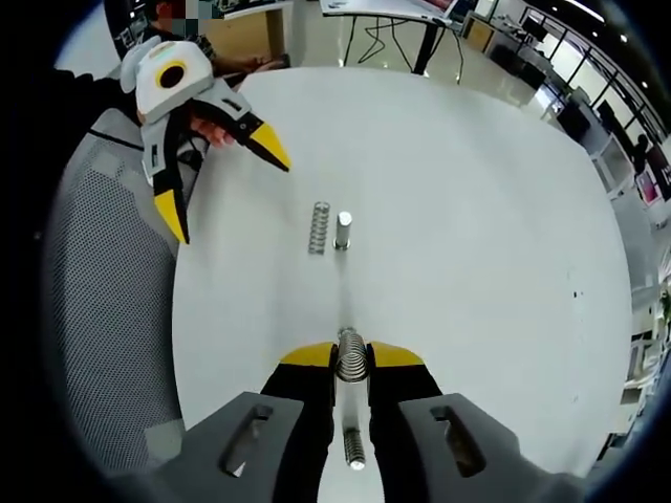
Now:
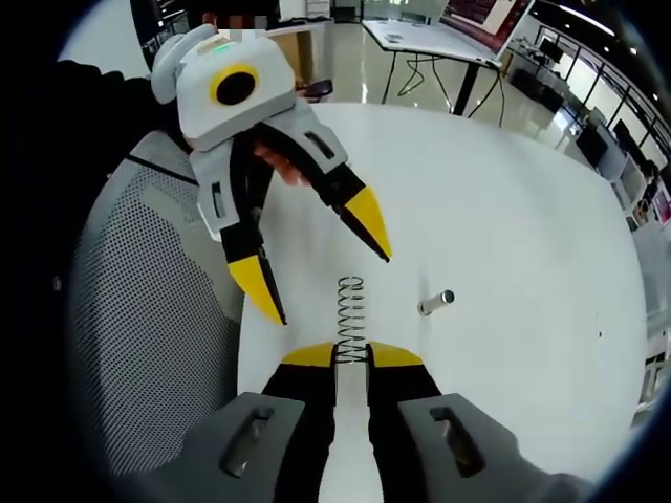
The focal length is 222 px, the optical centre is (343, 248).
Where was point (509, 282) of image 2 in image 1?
[452, 221]
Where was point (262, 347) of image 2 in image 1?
[195, 285]
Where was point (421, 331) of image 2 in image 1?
[343, 266]
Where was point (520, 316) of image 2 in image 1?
[468, 259]
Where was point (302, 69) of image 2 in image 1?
[271, 45]
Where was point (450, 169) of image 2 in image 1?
[390, 115]
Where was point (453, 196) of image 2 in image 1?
[389, 138]
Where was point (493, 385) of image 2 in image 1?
[437, 334]
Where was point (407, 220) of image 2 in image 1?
[335, 160]
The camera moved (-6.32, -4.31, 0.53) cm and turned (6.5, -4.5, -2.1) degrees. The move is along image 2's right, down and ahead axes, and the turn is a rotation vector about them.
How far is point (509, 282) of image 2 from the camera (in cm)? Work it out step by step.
Match in image 1: (452, 221)
Lens distortion: too large to triangulate
Depth by eye ≈ 22.1 cm
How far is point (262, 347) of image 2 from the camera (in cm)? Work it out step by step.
Match in image 1: (195, 285)
Lens distortion: too large to triangulate
Depth by eye ≈ 19.8 cm
